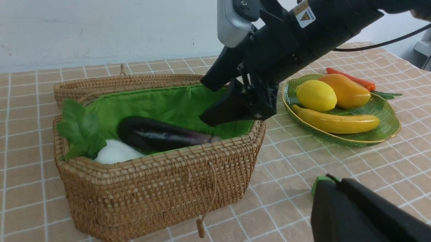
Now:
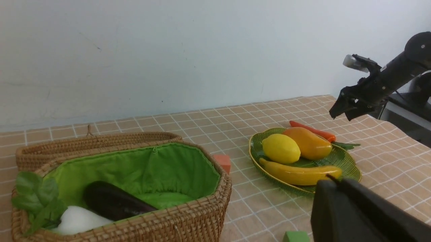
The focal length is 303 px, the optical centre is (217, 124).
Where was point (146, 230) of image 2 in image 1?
[182, 163]
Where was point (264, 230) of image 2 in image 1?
[294, 174]
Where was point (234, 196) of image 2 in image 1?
[265, 140]
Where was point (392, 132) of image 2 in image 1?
out of view
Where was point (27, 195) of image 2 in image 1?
[70, 123]
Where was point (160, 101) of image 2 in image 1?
[191, 43]
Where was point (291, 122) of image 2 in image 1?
[327, 69]
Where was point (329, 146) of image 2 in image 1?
[368, 95]
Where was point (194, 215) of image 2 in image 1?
[228, 153]
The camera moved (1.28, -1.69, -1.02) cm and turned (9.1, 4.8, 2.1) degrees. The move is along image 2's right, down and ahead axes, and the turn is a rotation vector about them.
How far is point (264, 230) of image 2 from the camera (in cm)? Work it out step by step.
Same point in image 1: (294, 174)
Lens distortion: small
With the camera's turn undone = (294, 174) rotated by (-9.1, -4.8, -2.1) degrees = (273, 221)
Shift in x = 273 − 264 = 9 px, too small to triangulate
Depth ≈ 50.6 cm
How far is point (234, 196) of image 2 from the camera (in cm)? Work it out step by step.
Same point in image 1: (265, 140)
Lens distortion: small
With the camera's turn undone = (265, 140) rotated by (-9.1, -4.8, -2.1) degrees = (241, 187)
Shift in y = 187 − 196 = -9 px, too small to triangulate
Depth ≈ 57.1 cm
